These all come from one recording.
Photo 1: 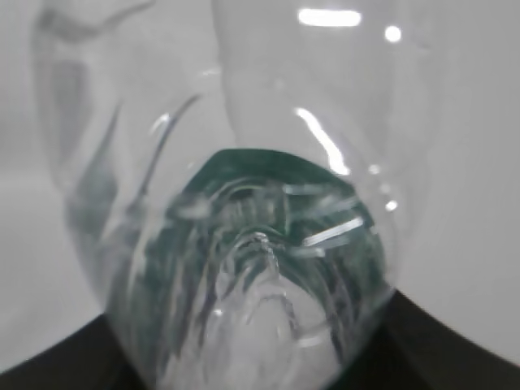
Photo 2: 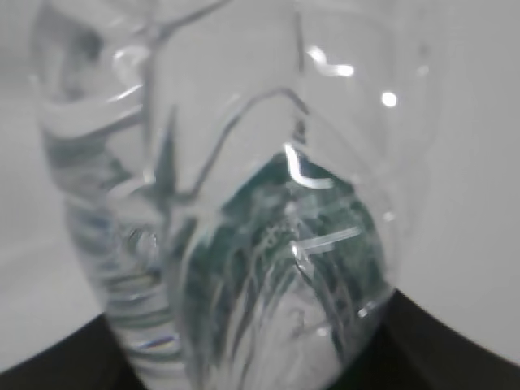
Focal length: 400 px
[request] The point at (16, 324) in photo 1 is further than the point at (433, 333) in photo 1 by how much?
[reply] ~12.7 cm
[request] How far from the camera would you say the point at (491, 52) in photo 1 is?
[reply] ~34.9 cm
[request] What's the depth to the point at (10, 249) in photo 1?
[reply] ~20.4 cm
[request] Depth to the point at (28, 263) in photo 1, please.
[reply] ~21.3 cm
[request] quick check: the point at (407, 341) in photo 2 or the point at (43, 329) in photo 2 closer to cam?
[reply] The point at (407, 341) in photo 2
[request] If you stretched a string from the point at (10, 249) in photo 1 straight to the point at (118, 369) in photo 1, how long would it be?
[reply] ~17.5 cm
